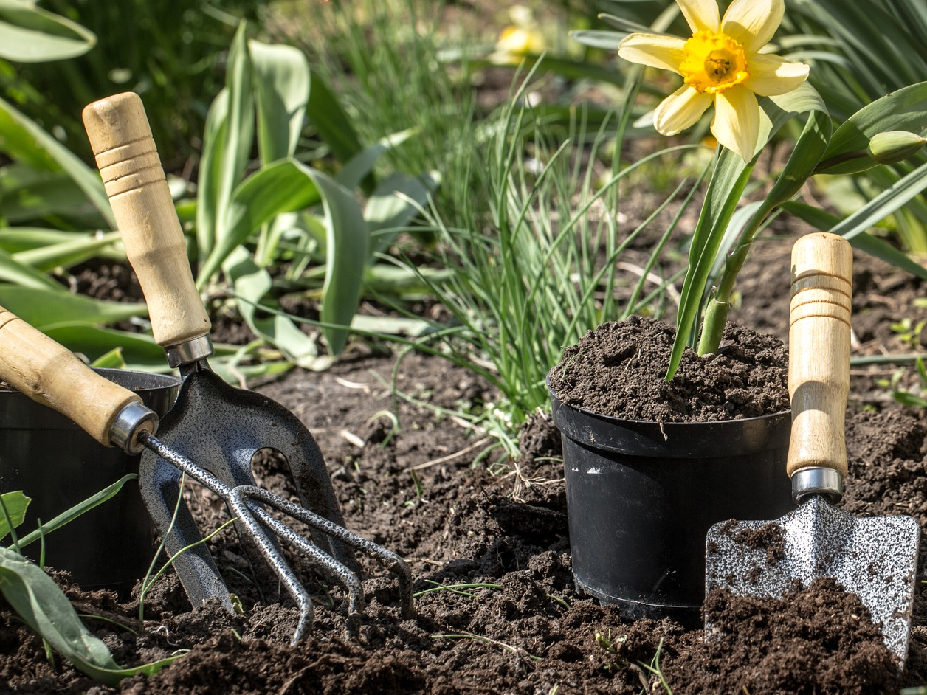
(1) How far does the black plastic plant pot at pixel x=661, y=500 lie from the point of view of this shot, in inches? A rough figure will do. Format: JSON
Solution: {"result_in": 31}
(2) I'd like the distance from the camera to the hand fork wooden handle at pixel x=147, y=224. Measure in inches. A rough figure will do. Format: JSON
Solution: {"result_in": 32}
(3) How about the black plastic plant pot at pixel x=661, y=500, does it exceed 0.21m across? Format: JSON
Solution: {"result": false}
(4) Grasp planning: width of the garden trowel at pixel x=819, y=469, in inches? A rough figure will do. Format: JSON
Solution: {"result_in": 4}
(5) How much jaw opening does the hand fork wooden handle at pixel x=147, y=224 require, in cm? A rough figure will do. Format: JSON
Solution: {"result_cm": 3}
